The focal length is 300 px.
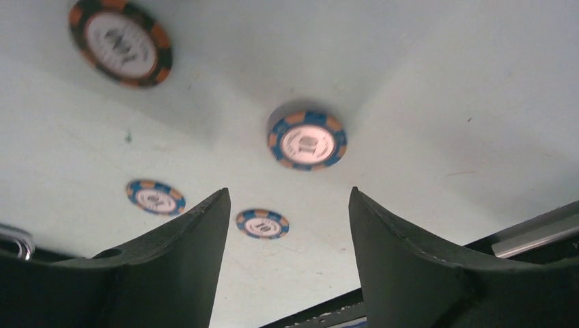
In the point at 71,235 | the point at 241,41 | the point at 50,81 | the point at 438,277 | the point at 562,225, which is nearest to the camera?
the point at 438,277

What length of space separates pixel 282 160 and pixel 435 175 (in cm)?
9.1

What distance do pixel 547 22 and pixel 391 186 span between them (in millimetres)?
105

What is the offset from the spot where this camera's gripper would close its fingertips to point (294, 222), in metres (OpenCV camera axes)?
(0.004, 0.027, 0.073)

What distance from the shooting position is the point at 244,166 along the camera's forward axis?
0.581ft

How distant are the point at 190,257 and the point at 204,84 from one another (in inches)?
3.14

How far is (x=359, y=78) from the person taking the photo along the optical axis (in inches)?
5.01

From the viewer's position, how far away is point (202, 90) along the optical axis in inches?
5.41

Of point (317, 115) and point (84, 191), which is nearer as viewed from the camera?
point (317, 115)

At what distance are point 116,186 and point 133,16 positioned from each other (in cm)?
13.1

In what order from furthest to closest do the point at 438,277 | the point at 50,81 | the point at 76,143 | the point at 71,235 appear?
1. the point at 71,235
2. the point at 76,143
3. the point at 50,81
4. the point at 438,277

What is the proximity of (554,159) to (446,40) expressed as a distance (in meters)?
0.102

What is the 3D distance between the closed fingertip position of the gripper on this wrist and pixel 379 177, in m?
0.061

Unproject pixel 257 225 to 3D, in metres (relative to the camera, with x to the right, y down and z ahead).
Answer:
(-0.027, 0.048, 0.229)

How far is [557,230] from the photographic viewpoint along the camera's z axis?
20.2cm

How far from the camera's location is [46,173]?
0.196m

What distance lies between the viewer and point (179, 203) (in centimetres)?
21.0

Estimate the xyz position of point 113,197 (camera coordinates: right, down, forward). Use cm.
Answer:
(-13.1, 2.5, 21.4)

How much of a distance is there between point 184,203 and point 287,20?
0.493 ft

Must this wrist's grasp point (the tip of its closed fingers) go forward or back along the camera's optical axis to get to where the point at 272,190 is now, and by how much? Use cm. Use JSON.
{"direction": "forward", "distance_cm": 4.4}

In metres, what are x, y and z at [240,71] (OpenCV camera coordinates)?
(-0.022, -0.040, 0.128)

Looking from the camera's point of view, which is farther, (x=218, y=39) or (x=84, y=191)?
(x=84, y=191)

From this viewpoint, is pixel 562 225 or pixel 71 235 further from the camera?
pixel 71 235

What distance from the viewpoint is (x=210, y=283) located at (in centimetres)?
11.3

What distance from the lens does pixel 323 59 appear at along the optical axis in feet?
0.400

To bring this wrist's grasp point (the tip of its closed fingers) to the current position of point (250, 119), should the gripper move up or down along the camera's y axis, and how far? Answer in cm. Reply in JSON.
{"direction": "up", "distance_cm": 3.9}

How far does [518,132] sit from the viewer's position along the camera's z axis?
144mm
